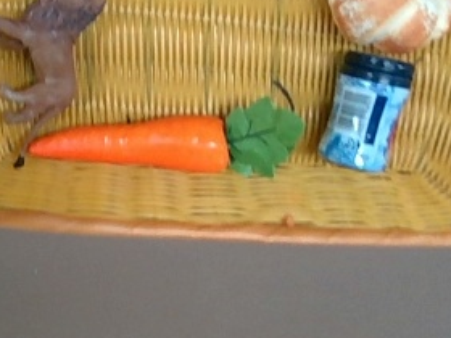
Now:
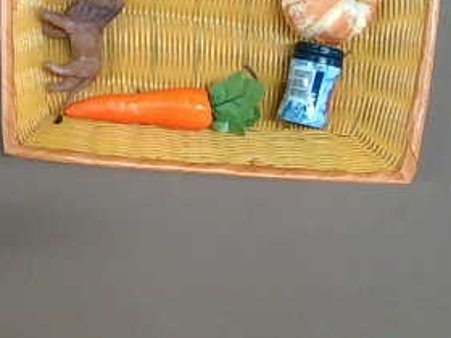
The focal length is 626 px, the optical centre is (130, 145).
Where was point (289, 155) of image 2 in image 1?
[334, 206]
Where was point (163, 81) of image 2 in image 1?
[162, 104]
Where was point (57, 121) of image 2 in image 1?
[17, 164]
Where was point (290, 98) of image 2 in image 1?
[338, 131]
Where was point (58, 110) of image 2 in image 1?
[20, 147]
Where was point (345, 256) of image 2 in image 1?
[402, 323]
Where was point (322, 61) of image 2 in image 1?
[385, 82]
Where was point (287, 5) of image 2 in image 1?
[337, 1]
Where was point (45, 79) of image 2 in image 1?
[0, 106]
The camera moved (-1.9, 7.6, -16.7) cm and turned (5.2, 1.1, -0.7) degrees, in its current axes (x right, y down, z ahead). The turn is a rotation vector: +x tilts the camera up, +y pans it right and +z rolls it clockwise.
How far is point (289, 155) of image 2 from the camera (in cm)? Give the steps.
In image 1: (334, 206)
Lens distortion: small
With the camera's turn undone = (334, 206) rotated by (-5.2, -1.1, 0.7) degrees = (322, 266)
Shift in y = 266 - 155 = 111 px
Pixels from centre = 266 - 145 = 121 px
Depth = (focal length * move down - pixels from centre * move ahead) / shift = (626 * 7.6 - 121 * (-16.7)) / 111 = (4757.6 - (-2020.7)) / 111 = 6778.3 / 111 = 61.1 cm
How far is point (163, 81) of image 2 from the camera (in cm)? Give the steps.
In image 1: (162, 104)
Lens distortion: small
With the camera's turn undone = (162, 104) rotated by (-5.2, -1.1, 0.7) degrees = (150, 161)
Shift in y = 161 - 81 = 80 px
Pixels from centre = 161 - 145 = 16 px
Depth = (focal length * move down - pixels from centre * move ahead) / shift = (626 * 7.6 - 16 * (-16.7)) / 80 = (4757.6 - (-267.2)) / 80 = 5024.8 / 80 = 62.8 cm
